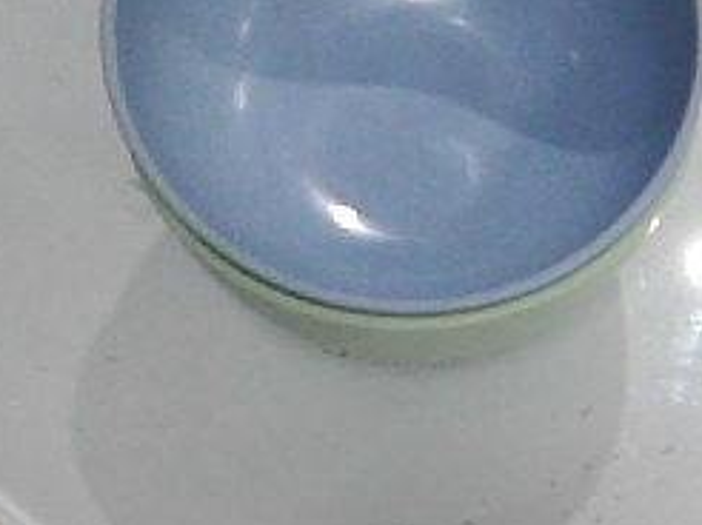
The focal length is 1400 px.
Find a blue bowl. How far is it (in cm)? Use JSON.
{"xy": [403, 38], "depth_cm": 36.8}
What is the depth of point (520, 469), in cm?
35.0
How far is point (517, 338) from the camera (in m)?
0.344
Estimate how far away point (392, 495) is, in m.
0.347
